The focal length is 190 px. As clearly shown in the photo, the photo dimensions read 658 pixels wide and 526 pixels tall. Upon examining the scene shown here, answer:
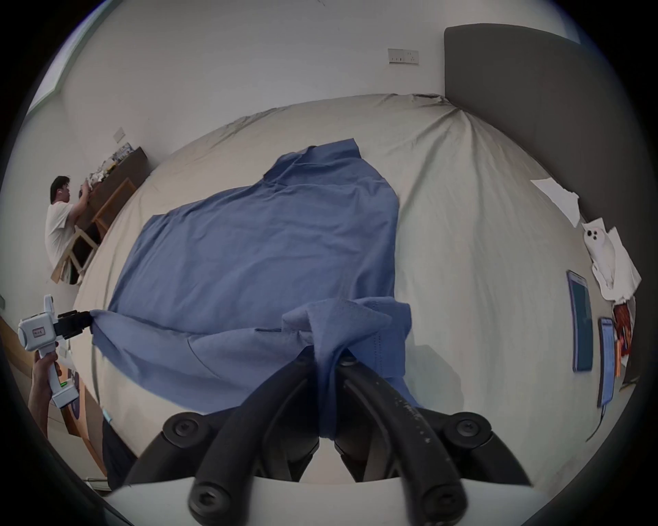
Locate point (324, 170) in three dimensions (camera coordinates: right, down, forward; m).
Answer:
(-0.009, -0.181, 0.351)

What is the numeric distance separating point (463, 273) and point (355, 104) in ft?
2.883

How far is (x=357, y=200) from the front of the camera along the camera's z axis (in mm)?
288

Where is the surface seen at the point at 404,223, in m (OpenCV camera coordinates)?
(0.104, -0.055, 0.254)

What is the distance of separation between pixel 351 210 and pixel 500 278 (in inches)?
9.08

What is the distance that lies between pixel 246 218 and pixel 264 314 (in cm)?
18.7

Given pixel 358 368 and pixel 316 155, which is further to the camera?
pixel 316 155

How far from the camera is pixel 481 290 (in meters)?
0.183

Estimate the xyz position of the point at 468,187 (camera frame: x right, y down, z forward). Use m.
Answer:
(0.255, -0.139, 0.278)

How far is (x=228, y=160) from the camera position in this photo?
1.701ft

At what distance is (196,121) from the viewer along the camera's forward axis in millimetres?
882

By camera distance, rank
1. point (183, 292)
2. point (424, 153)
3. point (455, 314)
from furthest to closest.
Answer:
1. point (424, 153)
2. point (183, 292)
3. point (455, 314)

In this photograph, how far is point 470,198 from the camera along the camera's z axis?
263mm

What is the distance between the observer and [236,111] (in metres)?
0.891

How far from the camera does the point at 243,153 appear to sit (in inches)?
20.67

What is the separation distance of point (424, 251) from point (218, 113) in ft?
4.693

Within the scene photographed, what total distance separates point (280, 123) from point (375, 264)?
2.543 ft

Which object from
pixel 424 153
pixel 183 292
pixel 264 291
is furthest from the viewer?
pixel 424 153

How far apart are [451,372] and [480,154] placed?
1.648ft

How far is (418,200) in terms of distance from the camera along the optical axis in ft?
0.903

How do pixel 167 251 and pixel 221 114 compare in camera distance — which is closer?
pixel 167 251

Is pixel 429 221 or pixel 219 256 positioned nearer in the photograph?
pixel 429 221

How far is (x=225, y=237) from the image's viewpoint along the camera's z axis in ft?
0.991
